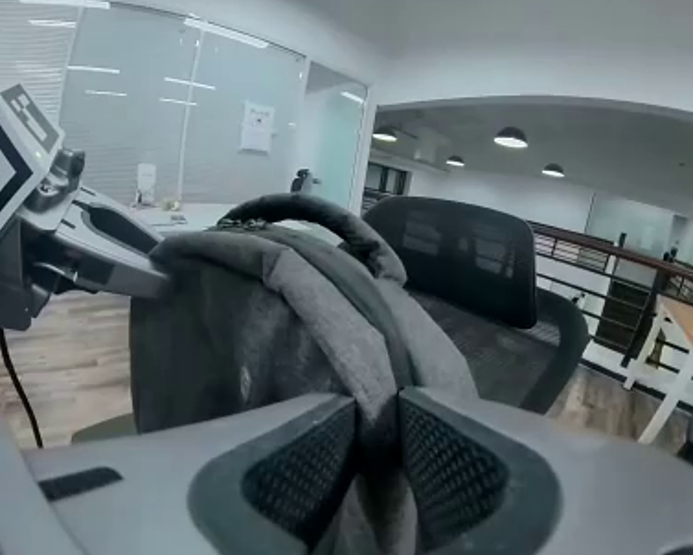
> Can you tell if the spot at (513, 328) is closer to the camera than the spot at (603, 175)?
Yes
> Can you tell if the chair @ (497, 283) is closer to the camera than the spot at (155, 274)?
No
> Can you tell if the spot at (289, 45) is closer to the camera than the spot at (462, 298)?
No
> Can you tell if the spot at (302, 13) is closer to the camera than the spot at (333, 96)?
Yes
